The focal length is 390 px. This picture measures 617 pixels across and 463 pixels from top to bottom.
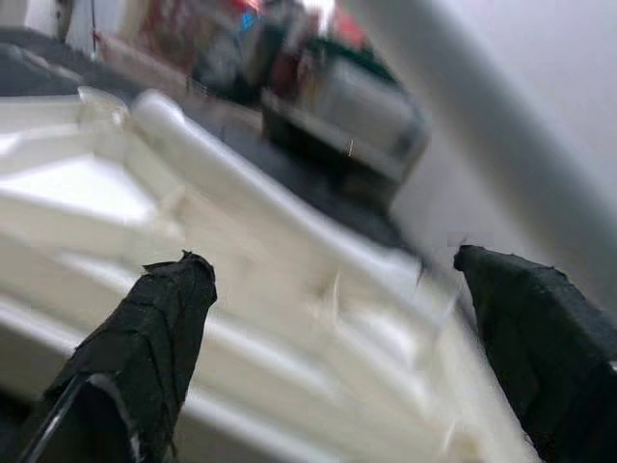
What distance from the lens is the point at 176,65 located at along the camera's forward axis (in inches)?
39.81

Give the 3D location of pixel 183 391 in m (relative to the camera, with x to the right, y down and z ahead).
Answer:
(-0.026, 0.032, 0.081)

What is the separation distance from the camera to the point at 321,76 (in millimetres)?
828

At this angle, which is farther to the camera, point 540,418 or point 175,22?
point 175,22

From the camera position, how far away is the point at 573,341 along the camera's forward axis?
65mm

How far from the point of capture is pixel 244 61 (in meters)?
0.926

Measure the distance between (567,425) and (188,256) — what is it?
8.3 centimetres

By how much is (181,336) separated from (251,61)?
95.0cm

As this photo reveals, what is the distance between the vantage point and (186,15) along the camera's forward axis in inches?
38.26

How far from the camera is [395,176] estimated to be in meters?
0.878

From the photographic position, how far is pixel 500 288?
0.084 metres

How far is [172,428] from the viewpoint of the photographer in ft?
0.250

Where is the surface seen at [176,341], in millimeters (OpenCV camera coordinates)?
(-26, 21, 78)

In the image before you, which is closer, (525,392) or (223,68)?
(525,392)

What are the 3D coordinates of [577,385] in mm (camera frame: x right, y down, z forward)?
(44, 25, 64)

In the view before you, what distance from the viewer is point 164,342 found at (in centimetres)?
7.2

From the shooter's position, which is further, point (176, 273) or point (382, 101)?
point (382, 101)

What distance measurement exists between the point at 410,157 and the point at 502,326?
0.829 metres

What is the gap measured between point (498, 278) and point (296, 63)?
903 millimetres

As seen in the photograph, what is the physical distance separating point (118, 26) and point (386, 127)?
69.7 centimetres

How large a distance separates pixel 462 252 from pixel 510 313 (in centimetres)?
3.1
